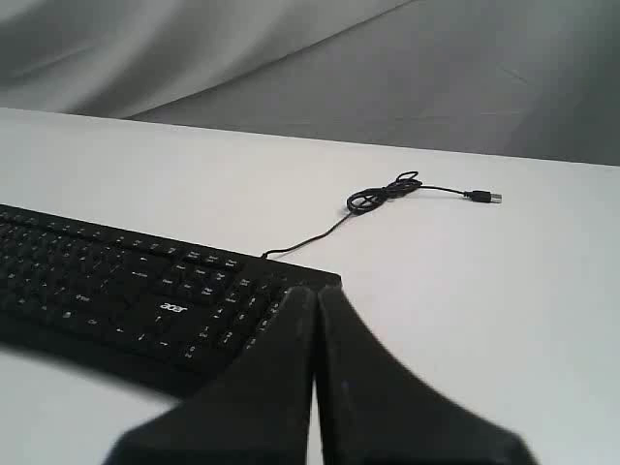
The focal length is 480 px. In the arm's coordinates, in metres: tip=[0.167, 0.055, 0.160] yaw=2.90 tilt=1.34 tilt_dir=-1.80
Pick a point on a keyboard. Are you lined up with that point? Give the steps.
Keyboard: at (145, 291)
Where the gripper would land if it went straight down: below the image
Offset right in the image ≈ -0.139 m
Offset up in the image ≈ 0.210 m
Image right, in the arm's axes = (cos(yaw), sin(yaw)) = (cos(2.90), sin(2.90)) = (-0.971, 0.239)
Image up, in the arm's axes = (-sin(yaw), cos(yaw)) = (-0.239, -0.971)
Move = offset right × image right + offset up × image up = -0.139 × (-0.971, 0.239) + 0.210 × (-0.239, -0.971) = (0.085, -0.237) m
Goal = tip + move = (0.167, 0.055) + (0.085, -0.237) = (0.252, -0.182) m
Distance to move = √(0.085² + (-0.237)²) = 0.252 m
Lined up (within 0.02 m)? 0.252 ≥ 0.02, so no
